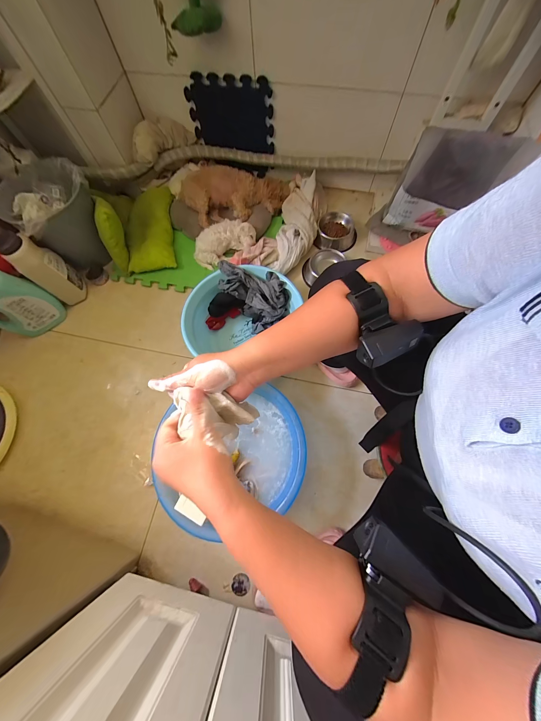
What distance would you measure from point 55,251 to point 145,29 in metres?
0.699

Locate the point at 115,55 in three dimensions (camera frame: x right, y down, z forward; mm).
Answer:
(-510, -1003, 820)

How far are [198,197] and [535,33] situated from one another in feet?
3.092

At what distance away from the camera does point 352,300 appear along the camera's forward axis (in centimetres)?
27.7

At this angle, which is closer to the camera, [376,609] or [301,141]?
[376,609]

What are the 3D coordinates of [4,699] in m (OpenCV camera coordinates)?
(-0.295, 0.376, 0.277)

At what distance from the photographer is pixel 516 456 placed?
0.627 ft

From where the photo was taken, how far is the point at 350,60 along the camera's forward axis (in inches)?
27.24

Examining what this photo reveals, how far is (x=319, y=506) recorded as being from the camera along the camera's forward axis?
646 mm

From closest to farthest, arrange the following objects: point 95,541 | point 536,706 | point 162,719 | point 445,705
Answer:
point 536,706, point 445,705, point 162,719, point 95,541

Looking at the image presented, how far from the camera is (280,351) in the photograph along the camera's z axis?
28.5 cm

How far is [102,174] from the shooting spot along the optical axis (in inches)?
36.33

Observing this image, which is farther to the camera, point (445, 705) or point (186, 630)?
point (186, 630)

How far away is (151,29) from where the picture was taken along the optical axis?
713mm

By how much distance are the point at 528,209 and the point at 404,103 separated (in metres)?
0.943

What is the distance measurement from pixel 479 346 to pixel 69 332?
3.604 ft

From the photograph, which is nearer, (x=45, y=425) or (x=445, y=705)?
(x=445, y=705)

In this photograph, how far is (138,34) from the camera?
74.0 centimetres

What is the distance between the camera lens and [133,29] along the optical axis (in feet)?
2.396

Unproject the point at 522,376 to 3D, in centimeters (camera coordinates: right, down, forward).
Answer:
(18.9, 1.2, 18.8)

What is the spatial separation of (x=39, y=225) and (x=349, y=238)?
978mm

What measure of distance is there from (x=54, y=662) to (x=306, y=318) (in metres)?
0.553

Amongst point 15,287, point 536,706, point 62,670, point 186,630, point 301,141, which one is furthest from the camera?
point 301,141
